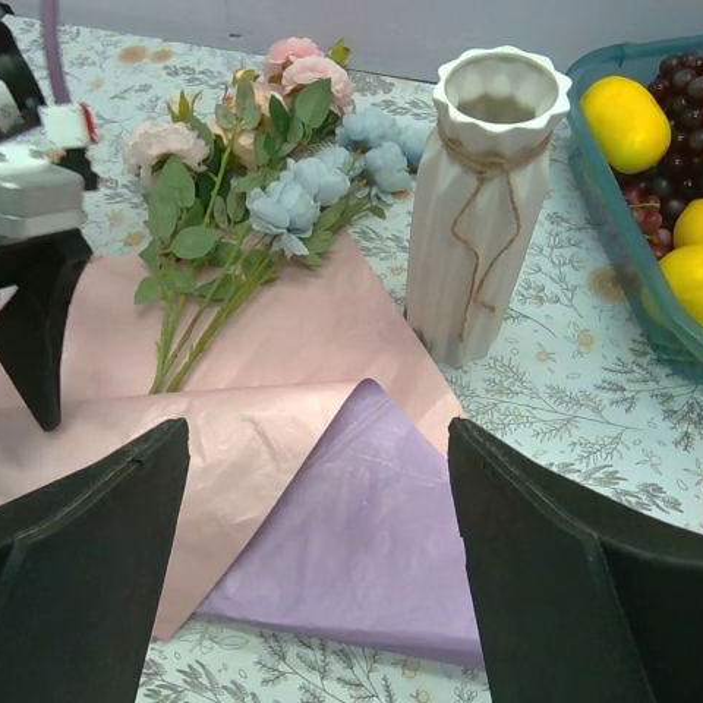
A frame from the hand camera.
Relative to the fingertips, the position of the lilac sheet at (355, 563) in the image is lower.
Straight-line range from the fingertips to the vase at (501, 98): 27 cm.
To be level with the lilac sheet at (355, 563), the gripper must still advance 5 cm.
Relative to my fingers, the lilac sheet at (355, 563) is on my right.
